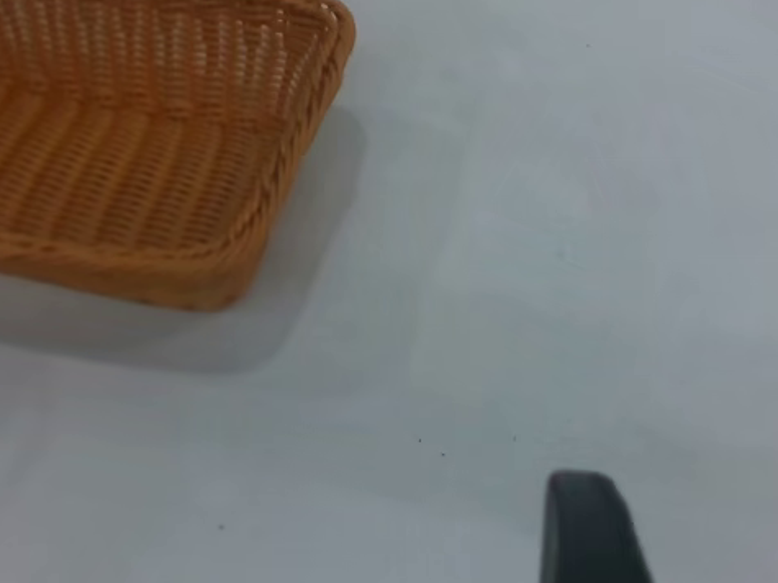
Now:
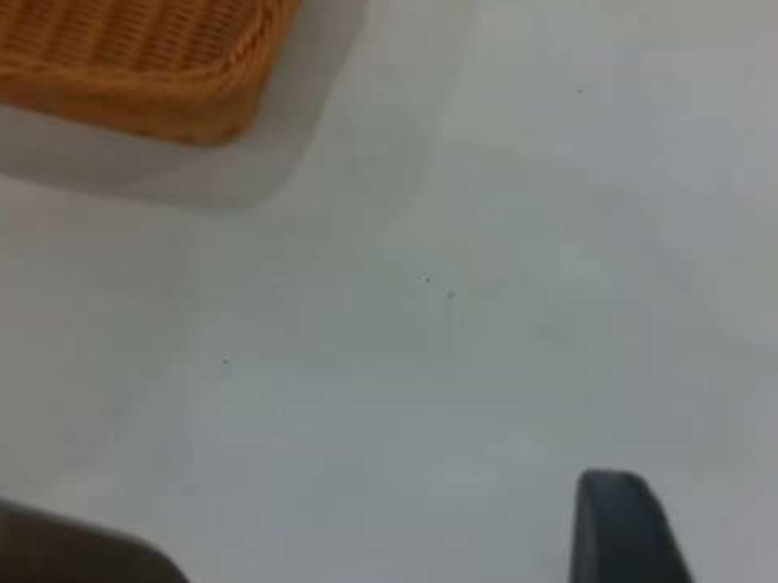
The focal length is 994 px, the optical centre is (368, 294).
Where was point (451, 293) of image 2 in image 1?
[444, 454]
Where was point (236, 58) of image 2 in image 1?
[235, 235]
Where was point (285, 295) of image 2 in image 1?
[282, 458]
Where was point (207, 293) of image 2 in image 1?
[205, 458]
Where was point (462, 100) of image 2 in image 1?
[451, 264]
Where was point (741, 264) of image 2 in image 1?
[726, 421]
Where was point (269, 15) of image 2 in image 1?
[266, 195]
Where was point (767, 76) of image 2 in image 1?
[740, 237]
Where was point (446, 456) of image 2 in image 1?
out of view
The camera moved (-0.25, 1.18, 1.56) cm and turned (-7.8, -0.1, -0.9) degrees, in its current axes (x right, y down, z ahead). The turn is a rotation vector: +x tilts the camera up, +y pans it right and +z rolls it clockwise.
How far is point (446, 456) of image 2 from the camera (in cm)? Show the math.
Same point in image 1: out of view, so can't triangulate
Depth by eye ≈ 43.4 cm
